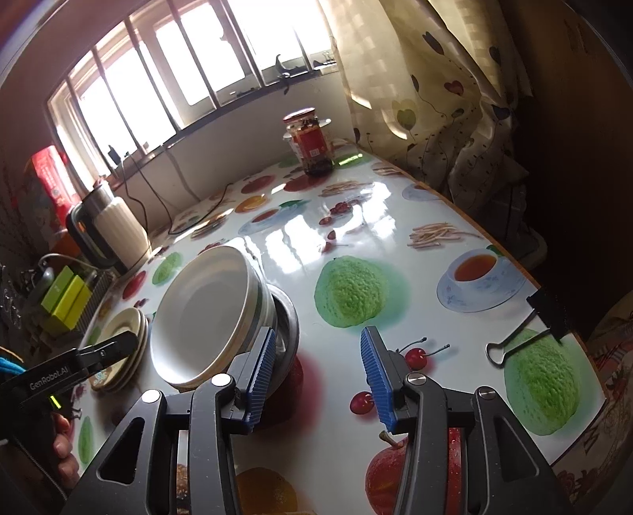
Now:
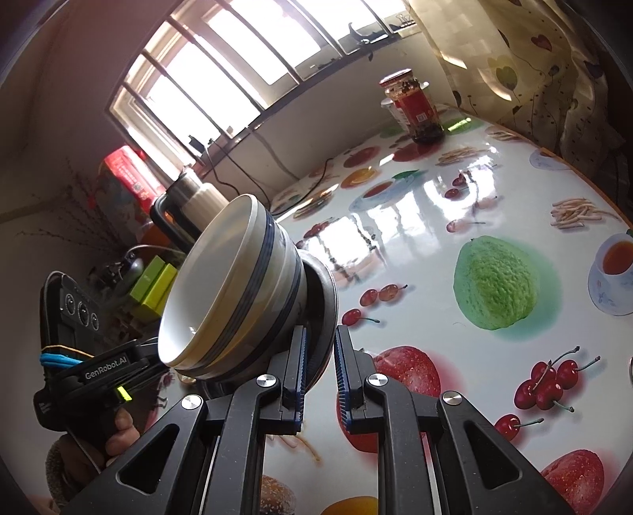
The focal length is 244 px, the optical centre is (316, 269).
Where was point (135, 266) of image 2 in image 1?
[46, 274]
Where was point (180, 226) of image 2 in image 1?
[91, 237]
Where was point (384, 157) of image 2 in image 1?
[277, 186]
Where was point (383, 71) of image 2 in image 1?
[294, 106]
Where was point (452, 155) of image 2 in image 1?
[335, 187]
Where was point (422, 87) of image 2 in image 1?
[322, 125]
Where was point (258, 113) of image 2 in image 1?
[174, 132]
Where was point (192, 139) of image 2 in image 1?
[111, 149]
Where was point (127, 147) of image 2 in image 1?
[53, 148]
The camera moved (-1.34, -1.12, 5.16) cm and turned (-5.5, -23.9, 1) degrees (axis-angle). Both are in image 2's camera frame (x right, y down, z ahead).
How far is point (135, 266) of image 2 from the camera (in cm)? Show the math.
Same point in image 1: (46, 274)
Lens distortion: too large to triangulate
Depth ≈ 57.2 cm
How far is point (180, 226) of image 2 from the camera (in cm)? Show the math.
Same point in image 1: (91, 237)
Lens distortion: too large to triangulate
Depth ≈ 49.5 cm
